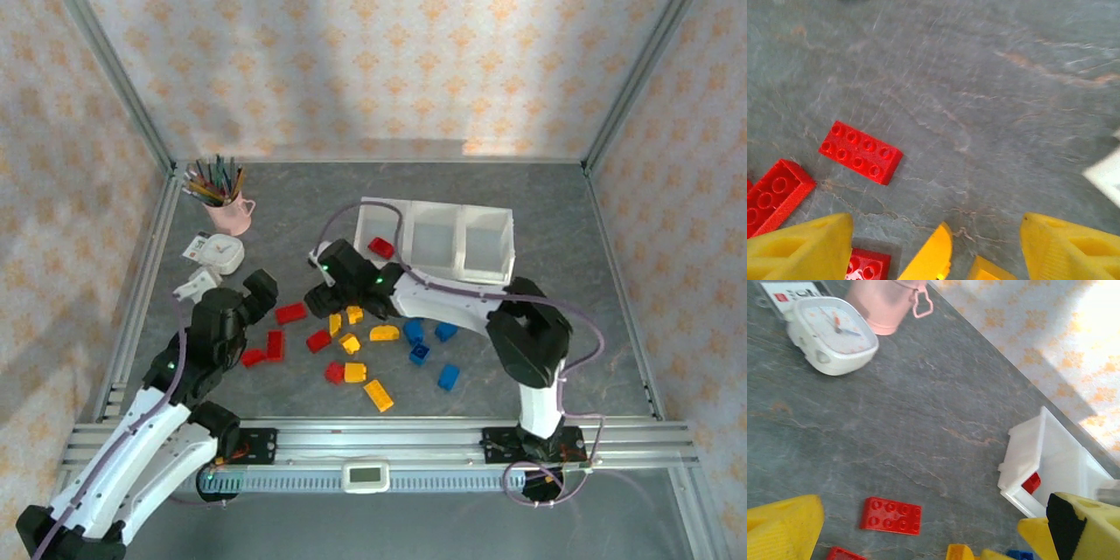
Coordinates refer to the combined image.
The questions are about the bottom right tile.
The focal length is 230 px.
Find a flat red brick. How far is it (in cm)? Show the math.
Location: (891, 516)
Edge pixels: (862, 512), (920, 519)
Size in the image = √((920 − 862)² + (519 − 512)²) = 58 px
Real size ≈ 6.6 cm
Depth = focal length × real size / size in the image = 230 × 6.6 / 58 = 26.2 cm
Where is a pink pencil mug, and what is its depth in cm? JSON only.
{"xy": [884, 304], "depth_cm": 31.9}
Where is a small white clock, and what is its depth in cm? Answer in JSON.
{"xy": [835, 335], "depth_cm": 27.8}
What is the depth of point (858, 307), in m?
0.333
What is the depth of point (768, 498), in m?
0.209
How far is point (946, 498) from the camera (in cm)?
31.6
